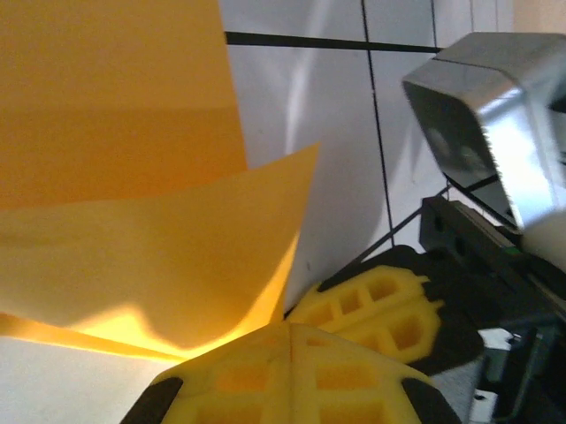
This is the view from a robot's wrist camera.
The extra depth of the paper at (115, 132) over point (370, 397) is 27 millimeters.
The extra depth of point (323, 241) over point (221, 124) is 41 millimeters.
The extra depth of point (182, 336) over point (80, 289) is 21 millimeters.
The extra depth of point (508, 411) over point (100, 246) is 27 millimeters.
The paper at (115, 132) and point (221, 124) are 33 millimeters apart.
